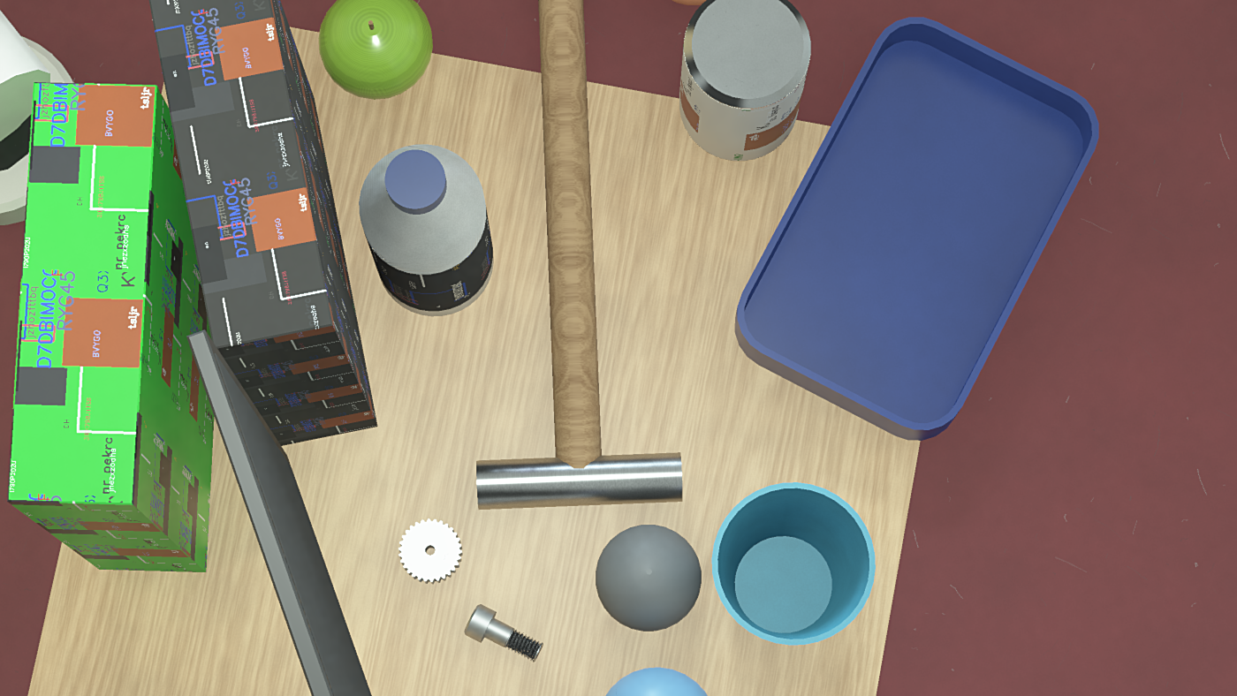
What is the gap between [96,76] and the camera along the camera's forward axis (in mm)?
1790

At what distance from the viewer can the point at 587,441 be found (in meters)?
1.728

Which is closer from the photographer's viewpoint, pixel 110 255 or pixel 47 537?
pixel 110 255

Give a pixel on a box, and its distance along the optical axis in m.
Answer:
(110, 336), 1.486 m

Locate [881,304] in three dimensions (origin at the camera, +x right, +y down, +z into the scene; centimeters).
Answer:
(14.4, -2.4, 176.4)

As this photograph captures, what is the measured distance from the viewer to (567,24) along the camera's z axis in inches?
69.66

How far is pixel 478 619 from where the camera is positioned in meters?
1.716

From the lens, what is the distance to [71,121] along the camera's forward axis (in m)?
1.505

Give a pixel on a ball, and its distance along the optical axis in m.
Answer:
[648,578], 1.682 m

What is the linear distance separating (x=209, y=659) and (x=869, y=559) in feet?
1.195

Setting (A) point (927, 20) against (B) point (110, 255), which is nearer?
(B) point (110, 255)

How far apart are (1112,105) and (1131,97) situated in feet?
0.037

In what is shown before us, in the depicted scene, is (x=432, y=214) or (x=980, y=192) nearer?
(x=432, y=214)

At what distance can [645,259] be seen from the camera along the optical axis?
1771 millimetres

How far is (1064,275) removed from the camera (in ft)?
5.809

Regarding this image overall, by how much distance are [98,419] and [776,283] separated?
0.439 metres

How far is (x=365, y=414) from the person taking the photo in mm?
1709

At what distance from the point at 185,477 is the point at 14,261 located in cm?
20.3

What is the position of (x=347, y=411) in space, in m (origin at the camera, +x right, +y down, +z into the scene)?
(-0.142, 0.033, 1.688)
